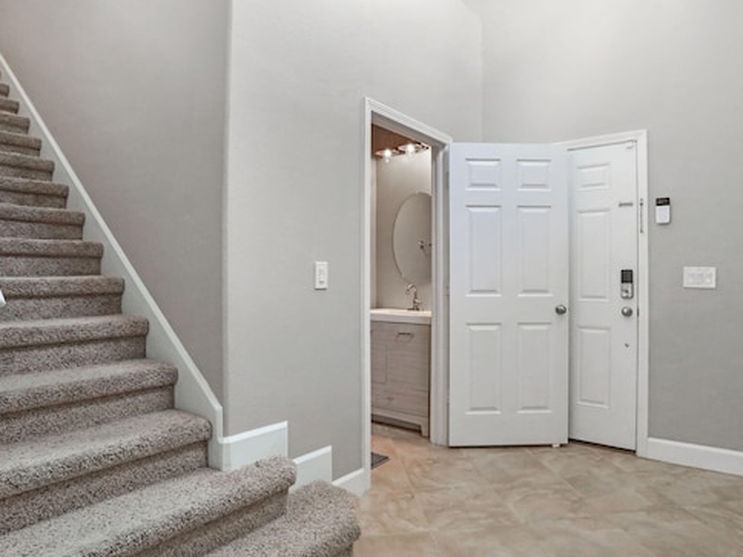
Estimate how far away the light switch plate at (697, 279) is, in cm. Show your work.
Opposite edges: (682, 277), (716, 277)
Real size ≈ 20.2 cm
Apparent size = 716 − 682 = 34 px
Focal length ≈ 510 px
Depth = focal length × real size / apparent size = 510 × 20.2 / 34 = 303.0 cm
